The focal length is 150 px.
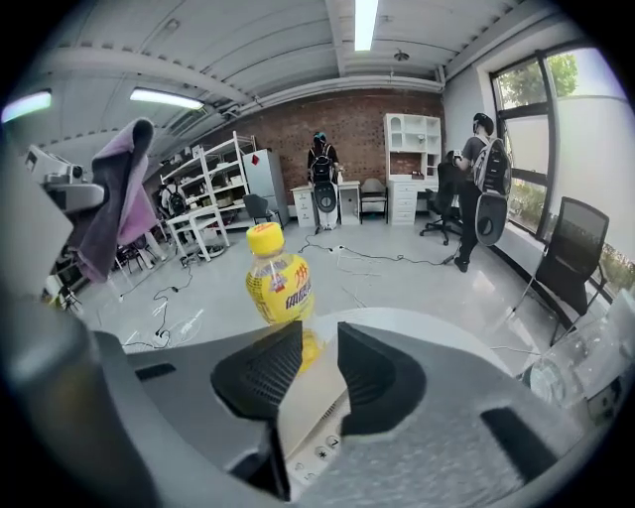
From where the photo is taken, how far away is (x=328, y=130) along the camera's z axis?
2.407 meters

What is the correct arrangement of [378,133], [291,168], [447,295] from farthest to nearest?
[291,168] > [378,133] > [447,295]

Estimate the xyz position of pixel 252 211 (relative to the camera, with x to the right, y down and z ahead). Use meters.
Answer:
(-1.105, -0.633, 2.329)

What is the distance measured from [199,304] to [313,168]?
91.23 inches

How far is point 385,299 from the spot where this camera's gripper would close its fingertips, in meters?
1.216

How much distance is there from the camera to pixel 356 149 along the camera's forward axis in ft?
8.188

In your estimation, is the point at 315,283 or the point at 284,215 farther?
the point at 284,215

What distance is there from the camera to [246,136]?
2.669m

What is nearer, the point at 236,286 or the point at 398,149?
the point at 236,286

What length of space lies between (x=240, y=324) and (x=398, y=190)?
2.706m

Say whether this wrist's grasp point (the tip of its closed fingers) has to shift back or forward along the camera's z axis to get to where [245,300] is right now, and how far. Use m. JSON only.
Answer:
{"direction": "forward", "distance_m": 1.188}

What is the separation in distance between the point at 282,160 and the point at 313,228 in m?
1.652

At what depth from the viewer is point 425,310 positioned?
3.149 feet

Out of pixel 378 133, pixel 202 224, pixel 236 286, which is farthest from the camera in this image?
pixel 378 133

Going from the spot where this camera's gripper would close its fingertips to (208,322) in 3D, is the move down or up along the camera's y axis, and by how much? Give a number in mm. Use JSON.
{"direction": "down", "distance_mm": 594}

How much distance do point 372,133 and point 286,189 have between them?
82.67 inches

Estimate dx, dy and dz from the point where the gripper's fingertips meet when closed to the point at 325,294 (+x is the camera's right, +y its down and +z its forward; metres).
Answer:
(0.070, 0.337, 1.166)

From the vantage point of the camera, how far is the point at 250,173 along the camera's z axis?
2497 mm

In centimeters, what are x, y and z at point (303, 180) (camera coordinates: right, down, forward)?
(-33.0, -147.7, 297.9)

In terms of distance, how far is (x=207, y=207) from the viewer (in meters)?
2.100

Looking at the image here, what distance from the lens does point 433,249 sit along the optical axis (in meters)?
1.647

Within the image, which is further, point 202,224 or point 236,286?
point 202,224

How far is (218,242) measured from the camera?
2.772 m

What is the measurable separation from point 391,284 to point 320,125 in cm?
299.3

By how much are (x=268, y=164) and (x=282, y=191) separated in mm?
697

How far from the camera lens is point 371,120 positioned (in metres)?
2.173

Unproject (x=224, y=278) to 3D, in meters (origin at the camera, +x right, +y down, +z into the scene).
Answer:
(-1.157, 0.353, 1.643)
